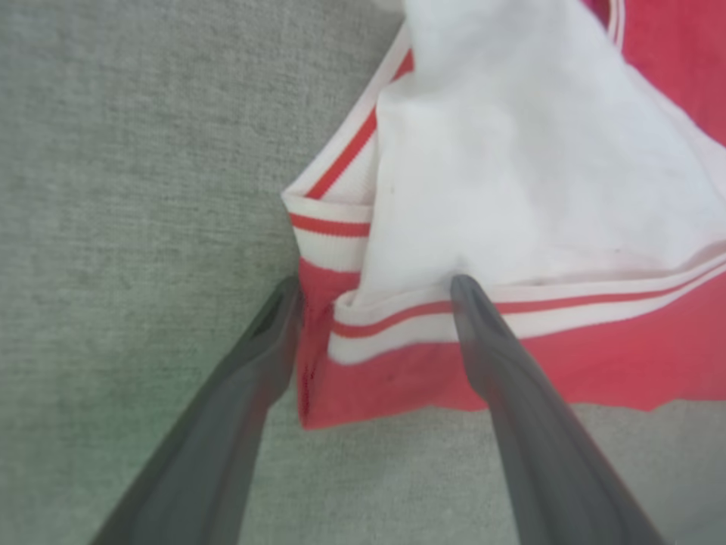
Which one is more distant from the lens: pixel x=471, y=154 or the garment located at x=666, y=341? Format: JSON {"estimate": "garment located at x=666, y=341"}
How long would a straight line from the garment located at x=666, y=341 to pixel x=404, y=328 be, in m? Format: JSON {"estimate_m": 0.127}
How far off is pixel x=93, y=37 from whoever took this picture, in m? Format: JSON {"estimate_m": 0.083}
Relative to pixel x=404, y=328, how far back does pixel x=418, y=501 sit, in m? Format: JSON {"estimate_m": 0.020}
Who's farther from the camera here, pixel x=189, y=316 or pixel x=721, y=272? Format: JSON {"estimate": "pixel x=721, y=272"}
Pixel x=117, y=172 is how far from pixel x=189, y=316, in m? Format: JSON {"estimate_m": 0.037}
